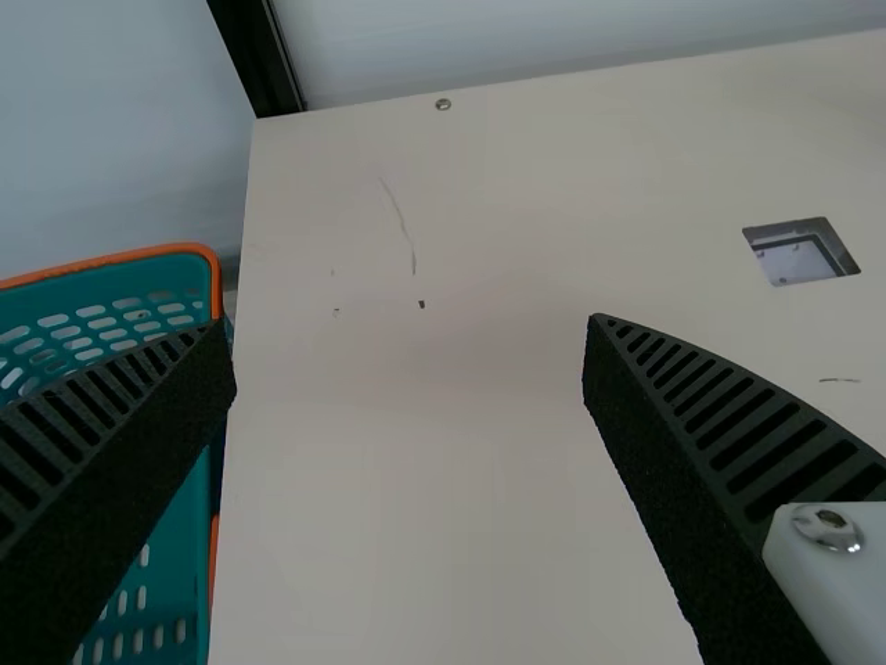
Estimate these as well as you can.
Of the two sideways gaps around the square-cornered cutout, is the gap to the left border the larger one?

yes

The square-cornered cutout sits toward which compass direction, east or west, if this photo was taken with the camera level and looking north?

east

